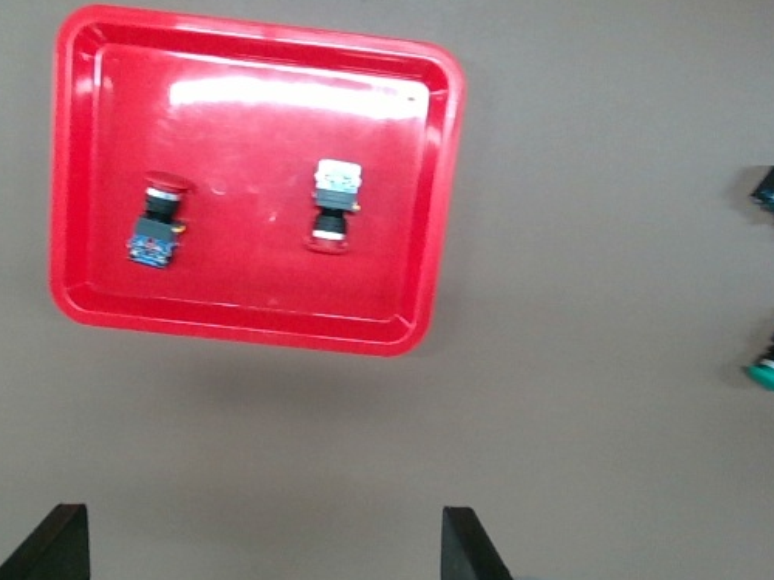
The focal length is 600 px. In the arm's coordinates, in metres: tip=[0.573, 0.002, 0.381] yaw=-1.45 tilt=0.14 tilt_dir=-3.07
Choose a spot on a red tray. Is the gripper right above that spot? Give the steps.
Red tray: pixel (232, 107)
Spot straight below the gripper: (295, 265)
Offset right in the image ≈ -0.051 m
Offset up in the image ≈ 0.138 m
Image right, in the arm's axes = (cos(yaw), sin(yaw)) = (cos(-1.45), sin(-1.45)) = (0.121, -0.993)
Image up, in the arm's axes = (-sin(yaw), cos(yaw)) = (0.993, 0.121)
Move = offset right × image right + offset up × image up = -0.051 × (0.121, -0.993) + 0.138 × (0.993, 0.121) = (0.131, 0.067) m
Target = tip + move = (0.573, 0.002) + (0.131, 0.067) = (0.704, 0.069) m
Distance to move = √(0.131² + 0.067²) = 0.147 m
Lined up (within 0.02 m)? 0.147 ≥ 0.02, so no
